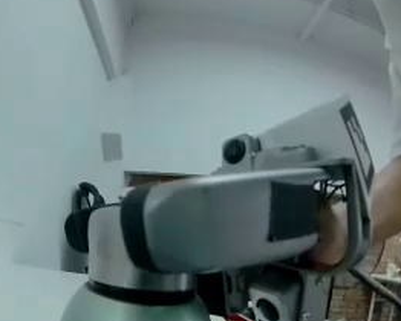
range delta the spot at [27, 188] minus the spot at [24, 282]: 1.0 feet
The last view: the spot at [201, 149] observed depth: 6.5 feet
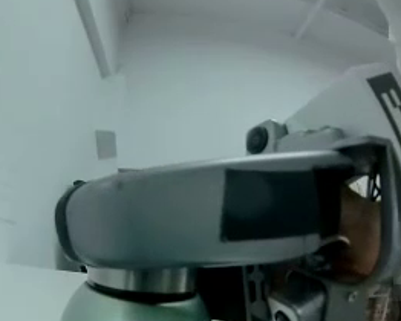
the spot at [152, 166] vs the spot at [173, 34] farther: the spot at [173, 34]
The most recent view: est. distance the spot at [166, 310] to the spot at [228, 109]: 7.1 feet
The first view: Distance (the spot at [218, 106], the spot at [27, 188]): 5.7 feet
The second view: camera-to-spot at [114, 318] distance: 0.2 feet
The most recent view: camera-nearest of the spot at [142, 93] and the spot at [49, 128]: the spot at [49, 128]
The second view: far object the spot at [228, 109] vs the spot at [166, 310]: the spot at [228, 109]
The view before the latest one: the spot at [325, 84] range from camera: 8.3 feet
